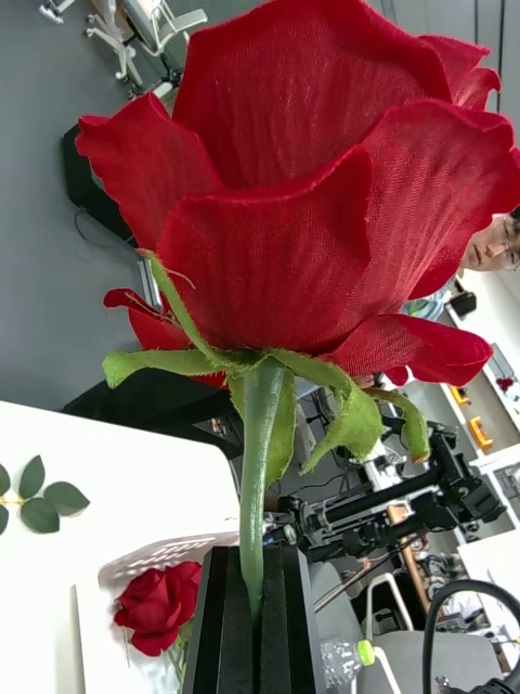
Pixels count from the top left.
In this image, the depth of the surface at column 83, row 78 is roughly 323.3 cm.
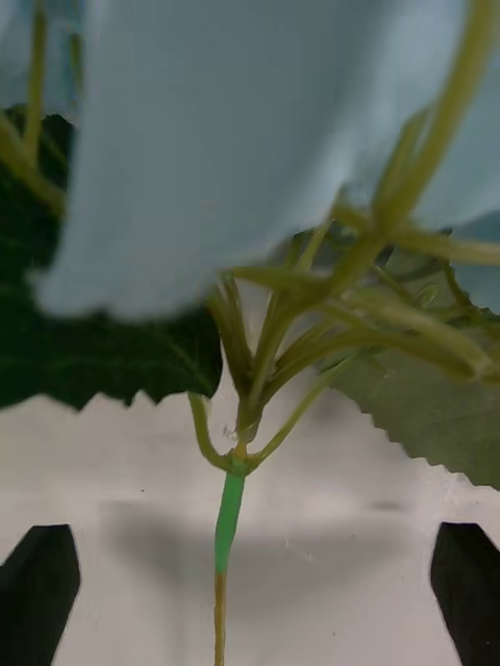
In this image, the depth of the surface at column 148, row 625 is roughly 14.0 cm.
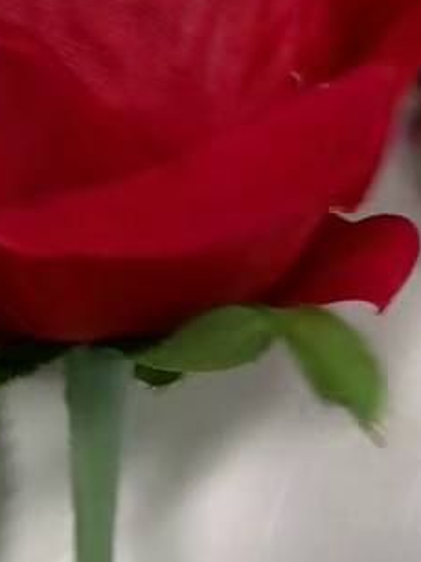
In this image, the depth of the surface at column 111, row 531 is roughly 11.0 cm.
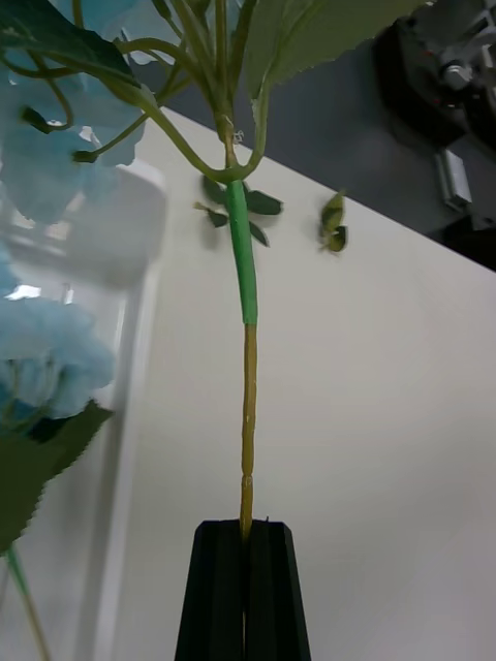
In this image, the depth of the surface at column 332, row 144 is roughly 207.1 cm.
